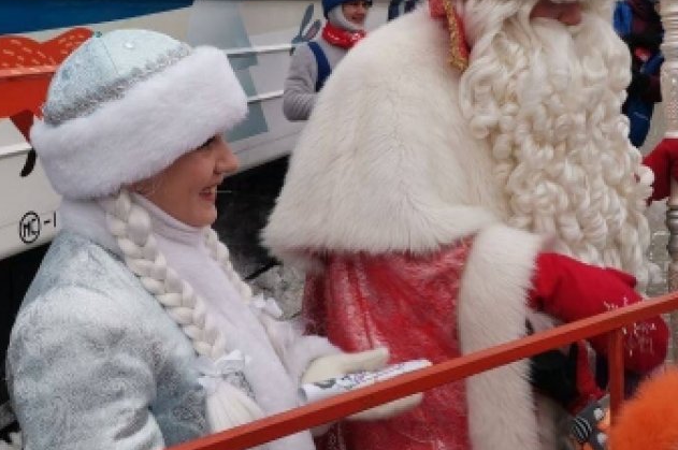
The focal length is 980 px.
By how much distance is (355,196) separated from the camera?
6.71 feet

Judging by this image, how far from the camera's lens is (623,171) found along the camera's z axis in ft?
7.75

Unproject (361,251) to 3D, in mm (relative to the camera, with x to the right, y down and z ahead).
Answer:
(48, 56, 2063)

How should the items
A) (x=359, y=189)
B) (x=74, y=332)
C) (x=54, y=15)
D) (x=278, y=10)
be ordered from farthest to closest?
1. (x=278, y=10)
2. (x=54, y=15)
3. (x=359, y=189)
4. (x=74, y=332)

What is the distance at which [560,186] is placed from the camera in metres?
2.18

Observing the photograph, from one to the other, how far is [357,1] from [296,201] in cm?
379

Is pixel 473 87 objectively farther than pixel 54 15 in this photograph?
No

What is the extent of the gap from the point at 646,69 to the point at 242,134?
253cm

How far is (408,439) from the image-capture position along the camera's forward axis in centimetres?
206

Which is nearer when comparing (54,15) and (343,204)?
(343,204)

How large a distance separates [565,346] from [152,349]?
0.92 meters

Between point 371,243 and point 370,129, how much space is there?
0.24m

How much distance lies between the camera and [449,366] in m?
1.57

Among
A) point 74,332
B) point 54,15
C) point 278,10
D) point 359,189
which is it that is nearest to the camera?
point 74,332

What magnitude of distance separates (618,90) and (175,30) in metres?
2.88

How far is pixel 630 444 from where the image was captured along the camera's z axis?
140 cm

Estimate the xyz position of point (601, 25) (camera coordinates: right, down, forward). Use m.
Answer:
(0.63, -0.48, 2.31)

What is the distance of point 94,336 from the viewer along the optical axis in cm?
148

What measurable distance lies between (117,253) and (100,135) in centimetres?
20

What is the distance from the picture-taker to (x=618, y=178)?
2.35 meters

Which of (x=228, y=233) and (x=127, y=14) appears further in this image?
(x=228, y=233)

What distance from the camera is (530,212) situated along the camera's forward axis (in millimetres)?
2133

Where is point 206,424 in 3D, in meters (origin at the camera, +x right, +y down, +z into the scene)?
(-0.21, 0.32, 1.60)
